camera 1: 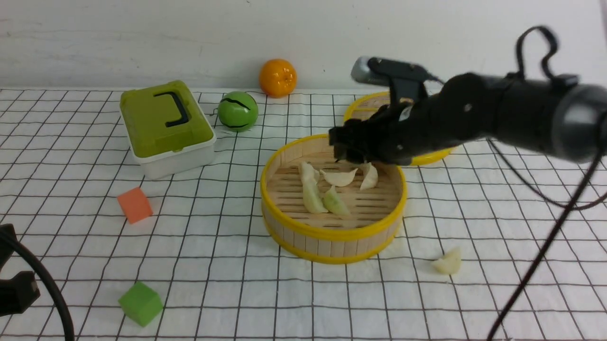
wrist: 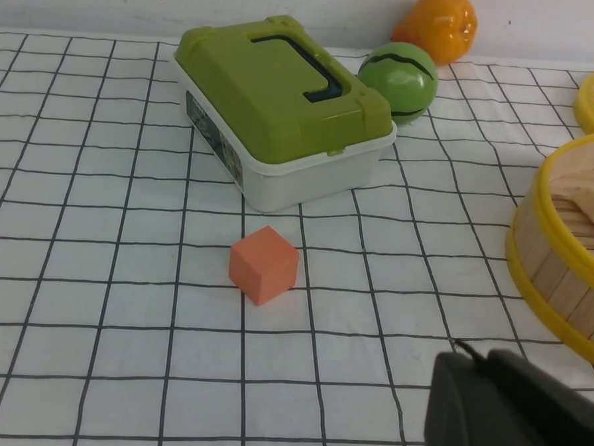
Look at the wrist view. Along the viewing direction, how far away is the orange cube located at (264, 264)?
41.0cm
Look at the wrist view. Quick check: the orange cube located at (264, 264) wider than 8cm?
no
